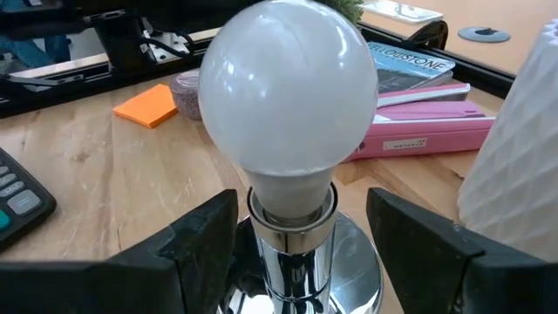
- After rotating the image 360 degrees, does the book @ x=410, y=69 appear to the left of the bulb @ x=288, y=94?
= no
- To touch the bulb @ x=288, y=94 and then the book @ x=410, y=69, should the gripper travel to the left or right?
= right
